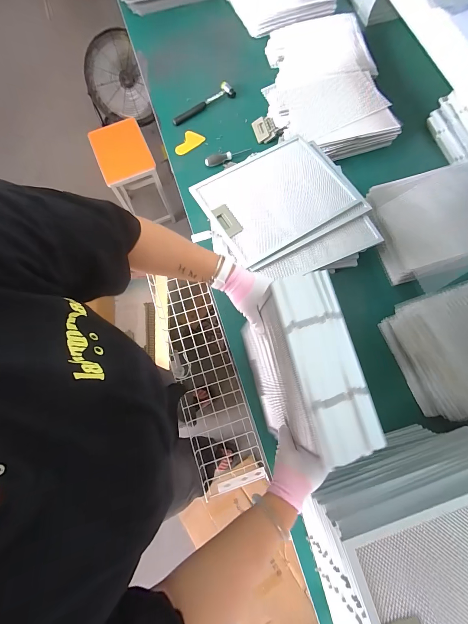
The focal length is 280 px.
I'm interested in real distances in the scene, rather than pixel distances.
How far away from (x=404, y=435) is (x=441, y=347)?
0.220m

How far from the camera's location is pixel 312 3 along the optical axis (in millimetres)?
996

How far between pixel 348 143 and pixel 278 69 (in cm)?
41.8

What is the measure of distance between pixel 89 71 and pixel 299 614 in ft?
9.293

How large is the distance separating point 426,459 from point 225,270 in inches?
17.75

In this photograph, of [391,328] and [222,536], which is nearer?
[222,536]

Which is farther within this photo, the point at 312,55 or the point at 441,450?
the point at 312,55

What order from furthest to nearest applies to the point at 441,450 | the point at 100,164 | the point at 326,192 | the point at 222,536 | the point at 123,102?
the point at 123,102 → the point at 100,164 → the point at 326,192 → the point at 441,450 → the point at 222,536

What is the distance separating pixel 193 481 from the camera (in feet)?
2.403

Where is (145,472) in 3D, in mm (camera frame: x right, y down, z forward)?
(-95, 173, 298)

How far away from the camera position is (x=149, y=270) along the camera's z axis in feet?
1.539

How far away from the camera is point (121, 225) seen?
1.330ft

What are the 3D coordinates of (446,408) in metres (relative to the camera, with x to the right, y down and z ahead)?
(0.481, 0.220, 0.629)

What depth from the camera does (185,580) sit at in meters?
0.341

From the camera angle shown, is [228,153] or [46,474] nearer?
[46,474]

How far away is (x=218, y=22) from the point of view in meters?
1.080

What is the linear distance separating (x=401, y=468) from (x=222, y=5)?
62.76 inches

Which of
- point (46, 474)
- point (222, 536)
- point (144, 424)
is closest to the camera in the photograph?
point (46, 474)

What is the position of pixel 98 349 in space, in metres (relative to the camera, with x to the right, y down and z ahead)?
(-0.146, 0.040, 0.299)

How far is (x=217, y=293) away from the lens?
3.237ft

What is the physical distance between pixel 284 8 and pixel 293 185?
33.63 inches

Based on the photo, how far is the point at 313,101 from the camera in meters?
0.850

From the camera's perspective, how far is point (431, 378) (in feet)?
2.081
